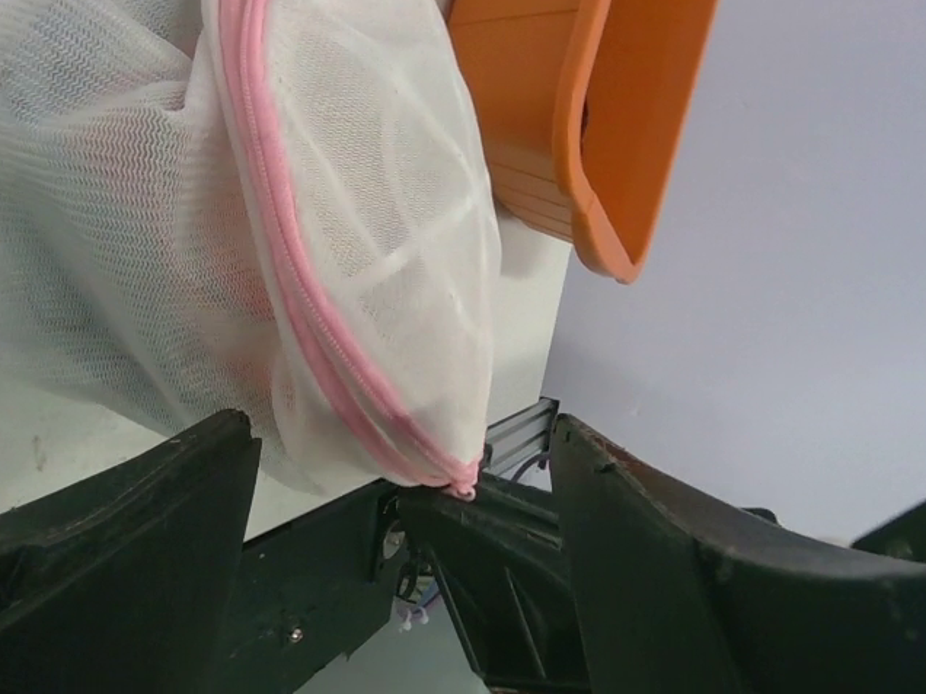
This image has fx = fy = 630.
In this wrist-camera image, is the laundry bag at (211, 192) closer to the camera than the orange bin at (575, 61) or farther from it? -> closer
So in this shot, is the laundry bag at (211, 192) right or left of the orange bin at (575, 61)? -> left
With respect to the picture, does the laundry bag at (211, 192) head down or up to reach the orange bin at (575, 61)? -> up
